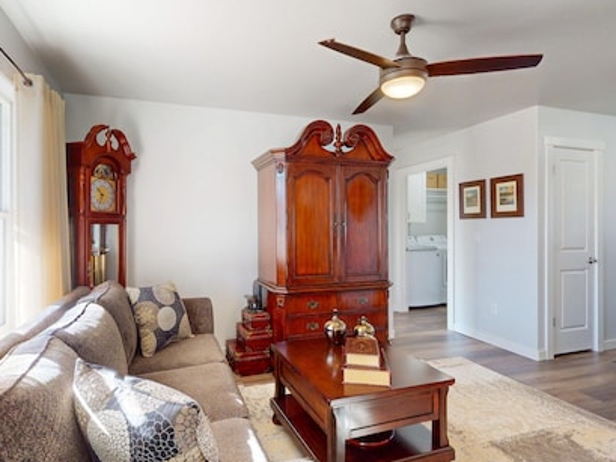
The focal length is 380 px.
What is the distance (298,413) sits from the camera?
7.06ft

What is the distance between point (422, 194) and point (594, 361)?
11.7 ft

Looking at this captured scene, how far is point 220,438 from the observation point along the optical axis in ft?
4.39

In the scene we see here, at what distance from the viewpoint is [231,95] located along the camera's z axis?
317 cm

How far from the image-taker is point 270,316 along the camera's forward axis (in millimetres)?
3218

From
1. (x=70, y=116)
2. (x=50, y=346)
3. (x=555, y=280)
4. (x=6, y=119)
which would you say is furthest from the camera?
(x=555, y=280)

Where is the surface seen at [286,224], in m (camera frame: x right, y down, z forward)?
(-0.19, -0.05, 3.09)

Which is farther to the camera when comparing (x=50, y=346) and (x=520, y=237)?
(x=520, y=237)

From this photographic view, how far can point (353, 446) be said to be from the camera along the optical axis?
1.89 metres

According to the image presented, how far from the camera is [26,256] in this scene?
1968mm

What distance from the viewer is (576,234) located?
3.91 meters

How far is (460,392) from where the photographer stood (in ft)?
9.44

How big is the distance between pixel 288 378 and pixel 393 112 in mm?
2734

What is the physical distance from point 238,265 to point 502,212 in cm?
267

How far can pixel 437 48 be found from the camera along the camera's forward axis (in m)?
2.46

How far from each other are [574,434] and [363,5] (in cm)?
266

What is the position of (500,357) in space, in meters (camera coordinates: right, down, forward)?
(1.76, 1.18, 3.74)

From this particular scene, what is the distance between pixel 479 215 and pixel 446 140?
104 cm

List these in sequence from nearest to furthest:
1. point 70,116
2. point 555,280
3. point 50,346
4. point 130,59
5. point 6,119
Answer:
1. point 50,346
2. point 6,119
3. point 130,59
4. point 70,116
5. point 555,280

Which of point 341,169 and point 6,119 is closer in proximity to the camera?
point 6,119

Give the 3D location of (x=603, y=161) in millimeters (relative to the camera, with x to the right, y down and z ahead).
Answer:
(2888, -692, 4057)

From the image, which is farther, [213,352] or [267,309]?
[267,309]

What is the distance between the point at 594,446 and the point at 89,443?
257 cm
